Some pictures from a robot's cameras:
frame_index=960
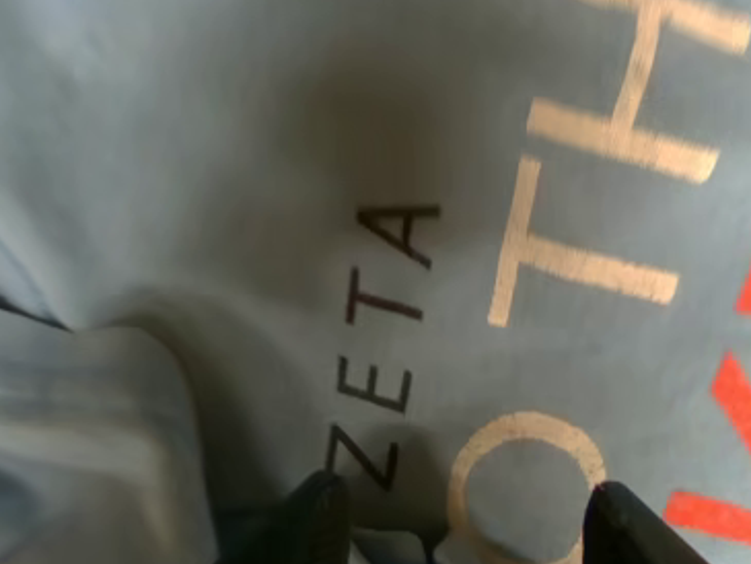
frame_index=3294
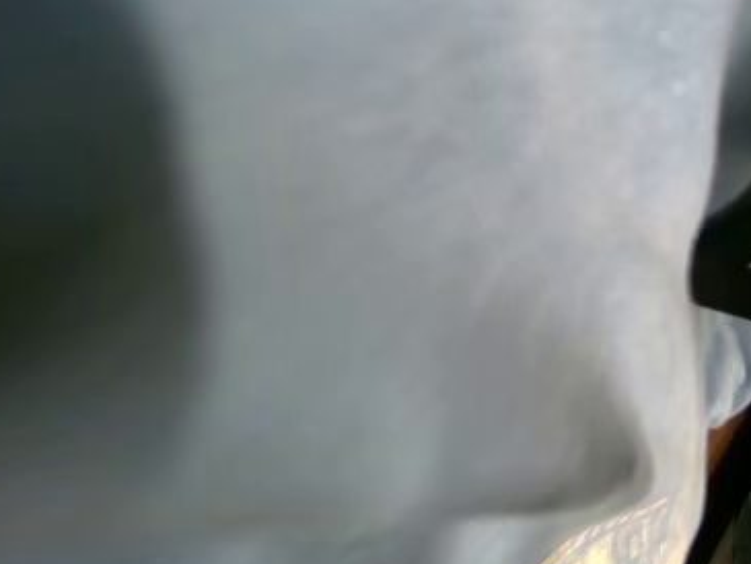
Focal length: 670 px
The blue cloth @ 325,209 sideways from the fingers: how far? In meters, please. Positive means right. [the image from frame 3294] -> -0.021
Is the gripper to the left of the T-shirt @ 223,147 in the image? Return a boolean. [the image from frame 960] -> False
